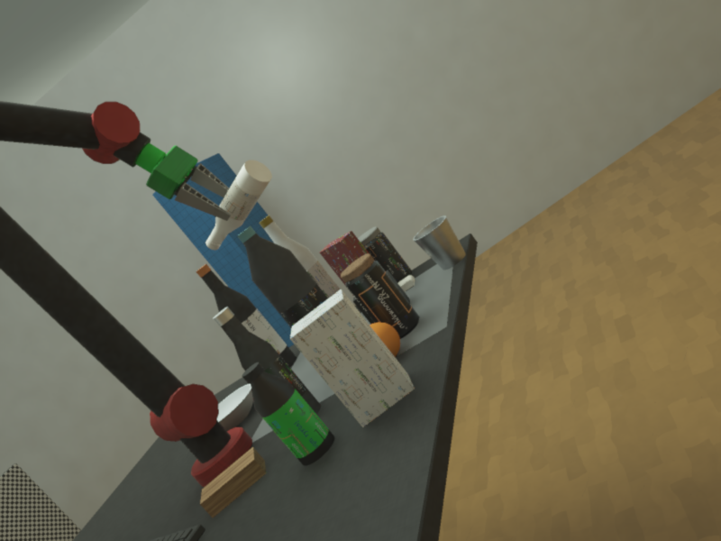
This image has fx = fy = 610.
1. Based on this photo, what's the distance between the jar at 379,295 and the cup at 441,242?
0.8 ft.
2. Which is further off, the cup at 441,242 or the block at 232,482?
The cup.
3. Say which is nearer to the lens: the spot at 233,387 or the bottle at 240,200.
The bottle at 240,200.
